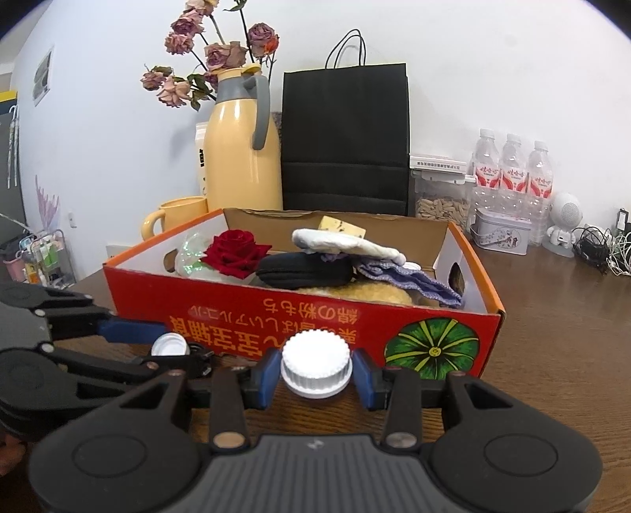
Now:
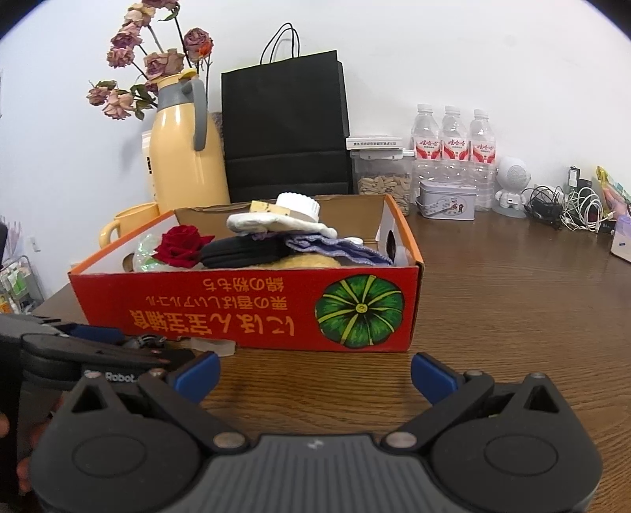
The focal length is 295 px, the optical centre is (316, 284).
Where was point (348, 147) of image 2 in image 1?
[411, 165]
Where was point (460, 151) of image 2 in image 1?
[518, 182]
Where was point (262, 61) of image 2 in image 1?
[327, 66]
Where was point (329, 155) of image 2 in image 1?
[390, 170]
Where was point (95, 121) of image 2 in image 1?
[145, 105]
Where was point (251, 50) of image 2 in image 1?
[314, 52]
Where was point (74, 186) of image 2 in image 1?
[119, 168]
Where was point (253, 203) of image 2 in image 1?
[325, 219]
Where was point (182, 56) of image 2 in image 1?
[245, 50]
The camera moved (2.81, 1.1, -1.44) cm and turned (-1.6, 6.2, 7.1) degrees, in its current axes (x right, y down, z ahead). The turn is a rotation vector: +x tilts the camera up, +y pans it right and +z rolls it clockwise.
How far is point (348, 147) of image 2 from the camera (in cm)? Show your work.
Match in image 1: (411, 165)
Lens distortion: too large to triangulate
Depth ≈ 45.7 cm
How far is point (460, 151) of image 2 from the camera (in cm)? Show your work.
Match in image 1: (518, 182)
Lens distortion: too large to triangulate
Depth ≈ 50.8 cm
